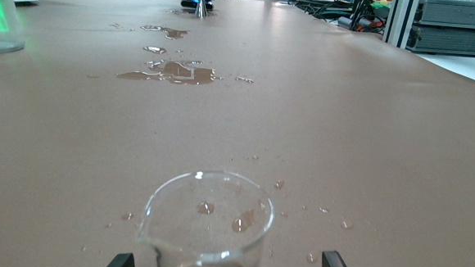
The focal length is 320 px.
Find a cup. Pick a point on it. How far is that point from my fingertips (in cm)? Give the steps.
Where the fingertips would meet: pixel (229, 255), depth ≈ 16.4 cm
Cup: pixel (205, 223), depth ≈ 20.1 cm
Forward = object depth - fingertip depth = 20.1 - 16.4 = 3.7 cm
Right of the fingertips ≈ -1.8 cm
Down from the fingertips ≈ -0.7 cm
Total distance = √(forward² + right² + down²) = √(3.7² + (-1.8)² + (-0.7)²) = 4.2 cm
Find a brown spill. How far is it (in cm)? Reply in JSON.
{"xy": [244, 221], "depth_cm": 20.5}
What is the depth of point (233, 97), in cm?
39.6
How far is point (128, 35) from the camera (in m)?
0.674
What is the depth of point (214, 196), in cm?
22.5
